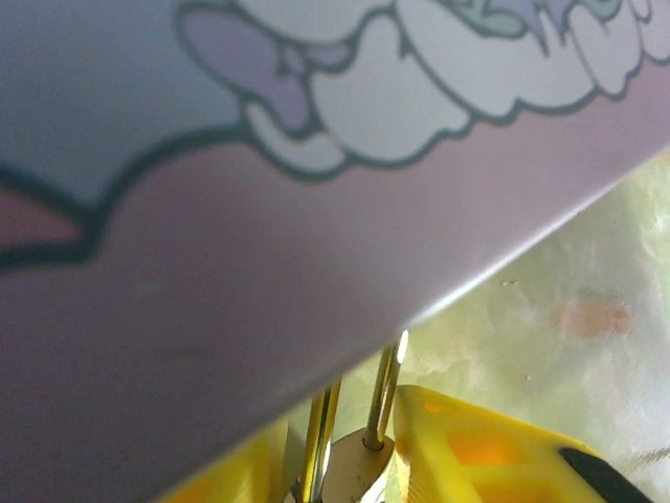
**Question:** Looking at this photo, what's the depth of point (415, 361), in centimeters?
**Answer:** Roughly 12 centimeters.

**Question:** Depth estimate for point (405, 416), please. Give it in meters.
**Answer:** Roughly 0.08 meters.

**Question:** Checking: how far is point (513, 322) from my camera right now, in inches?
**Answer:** Roughly 6 inches.

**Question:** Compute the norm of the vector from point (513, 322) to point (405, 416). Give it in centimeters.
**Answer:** Roughly 9 centimeters.

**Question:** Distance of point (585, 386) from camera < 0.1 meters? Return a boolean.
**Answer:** False

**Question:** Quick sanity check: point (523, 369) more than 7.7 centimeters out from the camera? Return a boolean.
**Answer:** True

